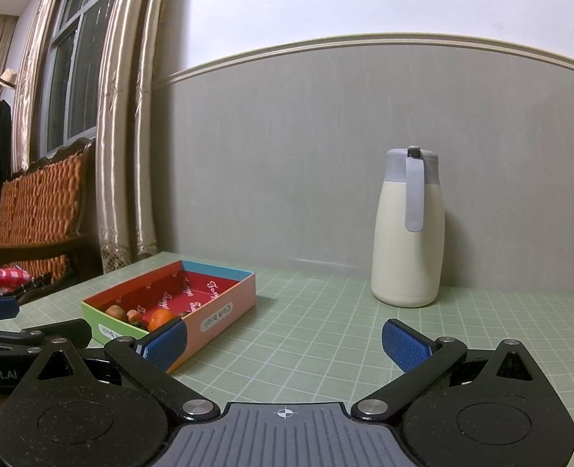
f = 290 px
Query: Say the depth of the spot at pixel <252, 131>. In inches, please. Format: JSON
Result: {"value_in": 27.9}
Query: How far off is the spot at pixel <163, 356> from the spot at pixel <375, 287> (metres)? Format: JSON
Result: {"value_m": 0.463}
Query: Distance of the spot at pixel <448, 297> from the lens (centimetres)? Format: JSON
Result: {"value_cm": 50.3}
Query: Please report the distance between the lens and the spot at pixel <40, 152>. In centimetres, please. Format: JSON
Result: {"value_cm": 147.1}
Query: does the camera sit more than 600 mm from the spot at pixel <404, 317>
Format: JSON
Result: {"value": false}
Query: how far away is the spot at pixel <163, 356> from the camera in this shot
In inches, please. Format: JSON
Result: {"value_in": 3.9}
